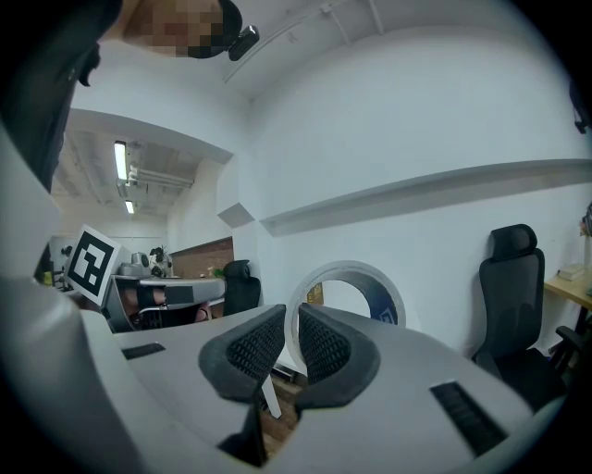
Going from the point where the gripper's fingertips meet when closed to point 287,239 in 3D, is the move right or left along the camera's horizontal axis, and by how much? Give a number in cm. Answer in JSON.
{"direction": "left", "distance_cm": 6.7}

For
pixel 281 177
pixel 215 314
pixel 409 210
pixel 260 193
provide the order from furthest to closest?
pixel 215 314, pixel 260 193, pixel 281 177, pixel 409 210

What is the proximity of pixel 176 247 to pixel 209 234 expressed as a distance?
90.70 inches

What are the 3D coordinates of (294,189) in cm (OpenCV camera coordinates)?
(-1.0, -31.8, 97.0)

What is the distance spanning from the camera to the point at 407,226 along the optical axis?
2.319 ft

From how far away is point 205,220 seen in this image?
6.251 feet

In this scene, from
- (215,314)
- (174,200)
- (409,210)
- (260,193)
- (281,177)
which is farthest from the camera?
(174,200)

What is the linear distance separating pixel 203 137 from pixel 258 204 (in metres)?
0.757

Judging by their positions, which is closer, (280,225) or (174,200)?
(280,225)

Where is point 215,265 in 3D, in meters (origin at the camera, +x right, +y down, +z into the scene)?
(-1.208, 0.474, 1.918)

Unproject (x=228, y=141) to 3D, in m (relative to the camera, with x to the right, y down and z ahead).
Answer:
(-0.635, -0.867, 1.091)

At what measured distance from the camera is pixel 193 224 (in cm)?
222.6

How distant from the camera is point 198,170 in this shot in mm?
2333

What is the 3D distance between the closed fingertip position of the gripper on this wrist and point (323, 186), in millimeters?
845

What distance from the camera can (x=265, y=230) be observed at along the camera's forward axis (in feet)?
3.959

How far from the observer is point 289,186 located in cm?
99.3

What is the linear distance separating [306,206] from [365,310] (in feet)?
2.707

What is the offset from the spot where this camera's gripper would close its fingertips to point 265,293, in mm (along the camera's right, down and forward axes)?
(-247, 439, 972)

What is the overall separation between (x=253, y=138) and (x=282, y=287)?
4.952 ft

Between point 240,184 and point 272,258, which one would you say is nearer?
point 240,184

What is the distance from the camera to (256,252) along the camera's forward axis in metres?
1.119

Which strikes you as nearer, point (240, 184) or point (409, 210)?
point (409, 210)

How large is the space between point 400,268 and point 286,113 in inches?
60.33

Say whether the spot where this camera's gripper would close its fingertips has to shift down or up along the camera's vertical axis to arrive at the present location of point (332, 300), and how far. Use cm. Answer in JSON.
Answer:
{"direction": "down", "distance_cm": 44.1}

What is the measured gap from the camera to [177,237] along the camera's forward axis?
298.4cm

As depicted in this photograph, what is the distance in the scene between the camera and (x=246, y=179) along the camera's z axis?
111.9 cm

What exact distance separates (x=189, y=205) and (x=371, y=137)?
3216 millimetres
